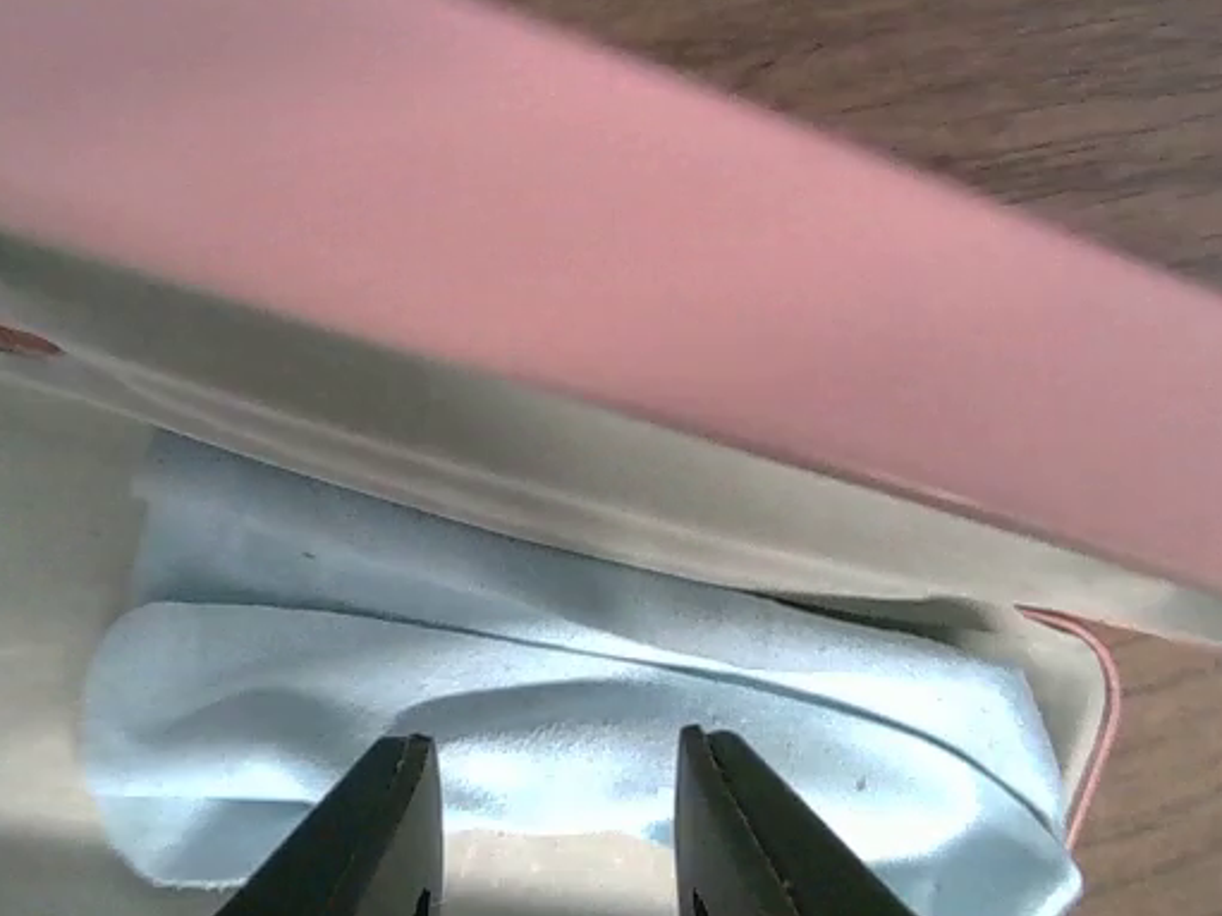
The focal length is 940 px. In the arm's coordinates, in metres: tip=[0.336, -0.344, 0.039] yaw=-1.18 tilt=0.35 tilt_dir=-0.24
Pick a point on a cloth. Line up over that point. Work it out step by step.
Cloth: pixel (314, 618)
Where the gripper would land: (517, 685)
Error right in the picture: about -0.025 m
Error up in the picture: about 0.010 m
Picture right, in the arm's axes = (cos(yaw), sin(yaw)) = (cos(-1.18), sin(-1.18)) = (0.381, -0.925)
Picture up, in the arm's axes = (-sin(yaw), cos(yaw)) = (0.925, 0.381)
Move = error right * picture right + error up * picture up = -0.025 * (0.381, -0.925) + 0.010 * (0.925, 0.381) = (0.000, 0.027) m
Goal = tip + move = (0.336, -0.344) + (0.000, 0.027) = (0.336, -0.317) m
Length of the move = sqrt(0.000^2 + 0.027^2) = 0.027 m
Lined up before the move (within 0.02 m)? 0.027 >= 0.02, so no
